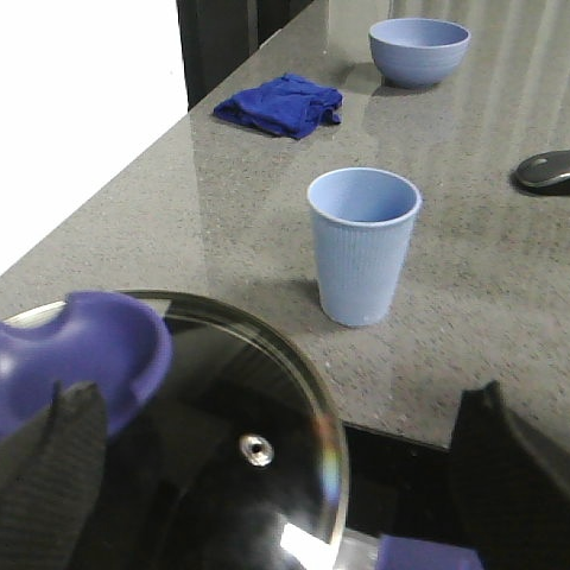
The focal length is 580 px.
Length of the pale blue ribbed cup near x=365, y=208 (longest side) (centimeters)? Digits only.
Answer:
12.3
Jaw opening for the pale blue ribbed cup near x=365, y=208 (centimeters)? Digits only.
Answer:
6.9
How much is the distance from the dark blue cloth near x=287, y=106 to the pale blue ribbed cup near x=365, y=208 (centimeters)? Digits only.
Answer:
35.4
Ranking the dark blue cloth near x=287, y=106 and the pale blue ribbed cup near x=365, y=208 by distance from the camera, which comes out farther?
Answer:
dark blue cloth
